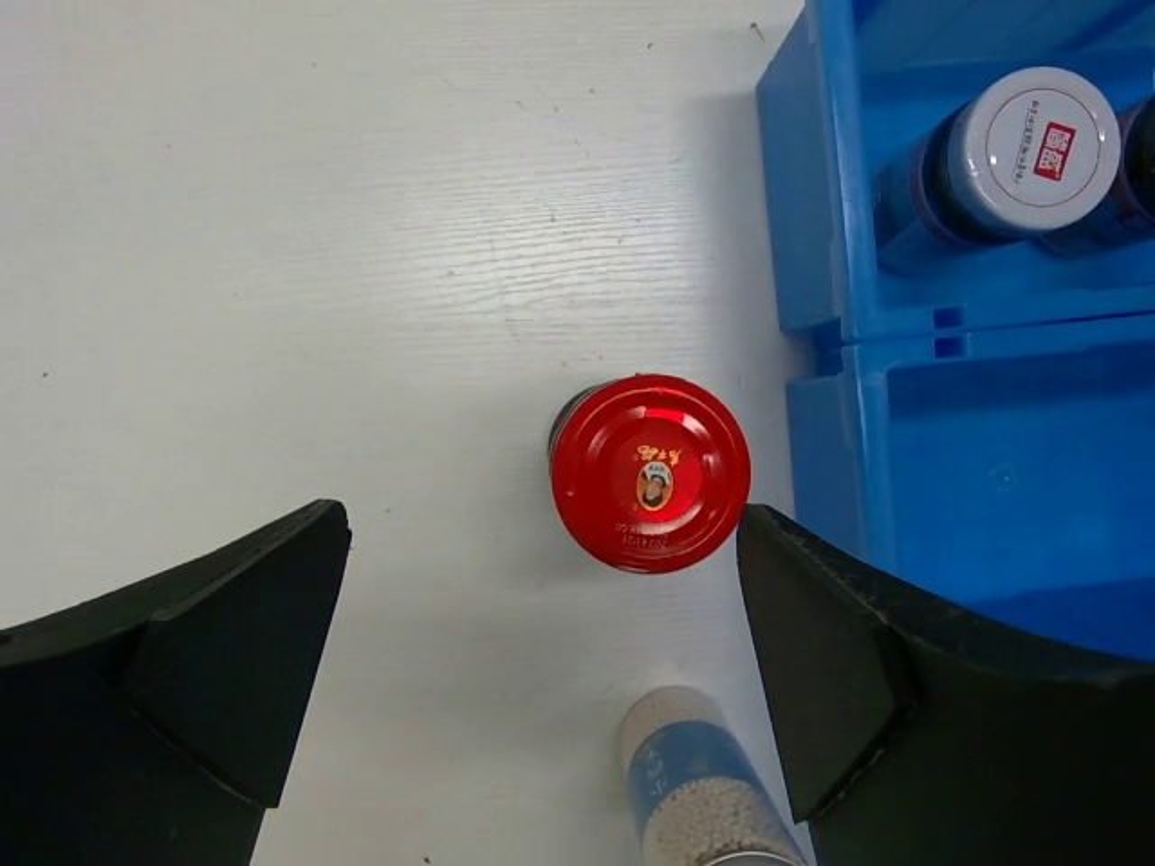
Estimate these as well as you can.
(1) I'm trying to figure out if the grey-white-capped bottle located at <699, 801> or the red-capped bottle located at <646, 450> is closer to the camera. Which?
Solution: the red-capped bottle
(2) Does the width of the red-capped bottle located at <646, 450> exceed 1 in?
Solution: yes
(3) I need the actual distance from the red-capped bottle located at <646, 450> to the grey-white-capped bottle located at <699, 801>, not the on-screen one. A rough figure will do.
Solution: 6 in
